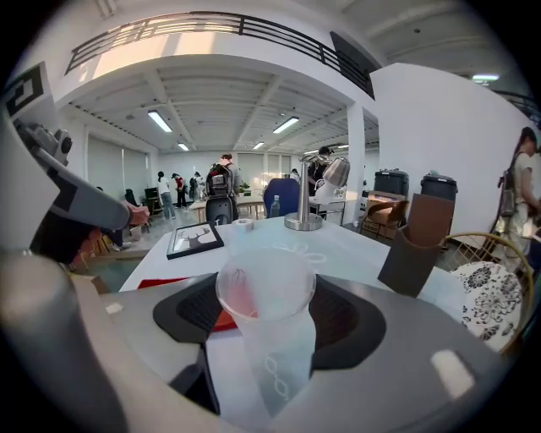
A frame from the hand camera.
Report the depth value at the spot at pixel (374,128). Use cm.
276.2
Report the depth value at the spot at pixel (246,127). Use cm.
323.7
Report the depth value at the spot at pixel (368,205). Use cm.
182.5
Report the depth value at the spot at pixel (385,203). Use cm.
108.9
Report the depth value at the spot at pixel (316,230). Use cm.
41.9
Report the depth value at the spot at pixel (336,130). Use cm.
354.2
